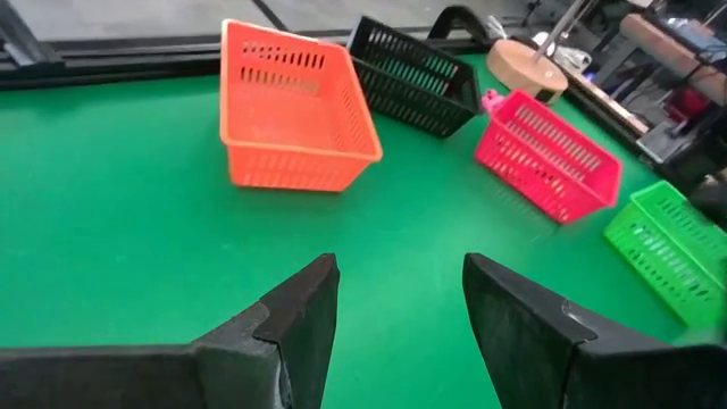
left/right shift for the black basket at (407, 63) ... 3.9 cm to the right
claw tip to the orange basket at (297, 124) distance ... 27.0 cm
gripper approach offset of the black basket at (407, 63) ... 39.3 cm
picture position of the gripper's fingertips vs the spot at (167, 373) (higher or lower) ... higher
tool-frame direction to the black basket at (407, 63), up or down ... up
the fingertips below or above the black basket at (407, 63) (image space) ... below
